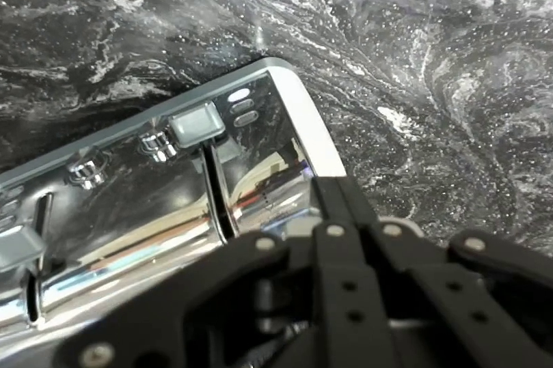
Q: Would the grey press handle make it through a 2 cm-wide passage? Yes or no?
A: No
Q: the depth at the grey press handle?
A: 33.5 cm
